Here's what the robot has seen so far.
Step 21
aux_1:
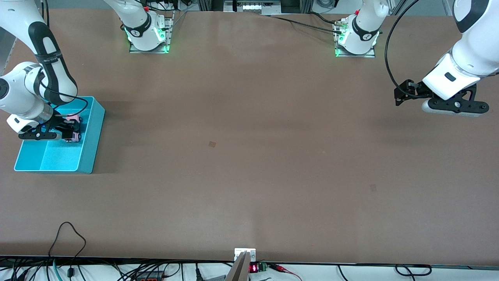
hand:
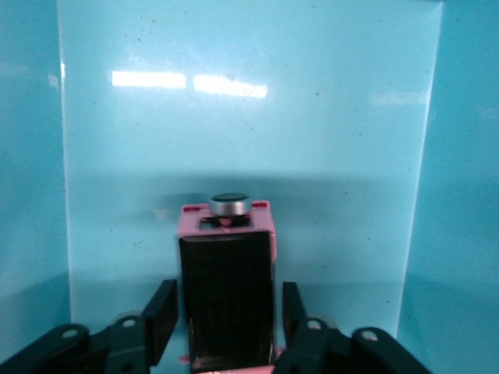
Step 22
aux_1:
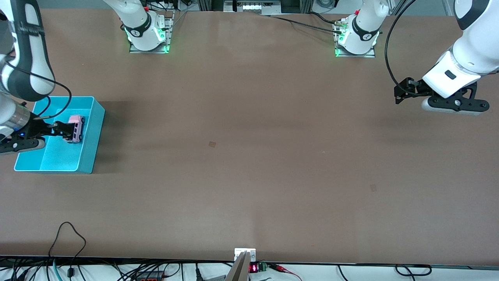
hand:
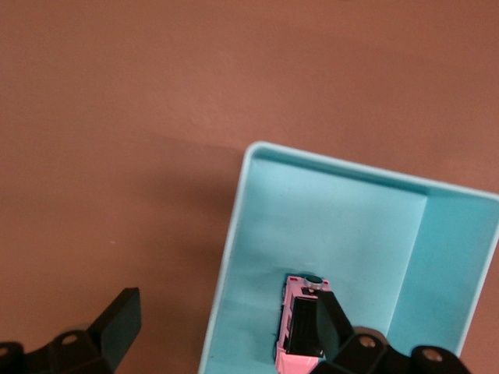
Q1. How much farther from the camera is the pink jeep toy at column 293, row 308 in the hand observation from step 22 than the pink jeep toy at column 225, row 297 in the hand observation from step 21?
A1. 19.0cm

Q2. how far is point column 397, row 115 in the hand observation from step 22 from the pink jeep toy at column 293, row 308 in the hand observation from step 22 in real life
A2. 25.1cm

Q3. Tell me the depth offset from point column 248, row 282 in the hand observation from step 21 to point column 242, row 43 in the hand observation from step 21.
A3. 3.4cm

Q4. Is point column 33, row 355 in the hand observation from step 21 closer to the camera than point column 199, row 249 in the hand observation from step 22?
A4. yes

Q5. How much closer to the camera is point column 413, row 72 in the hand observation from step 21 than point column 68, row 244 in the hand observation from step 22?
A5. 18.1cm

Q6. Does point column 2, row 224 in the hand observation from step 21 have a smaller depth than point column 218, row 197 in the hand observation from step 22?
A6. yes

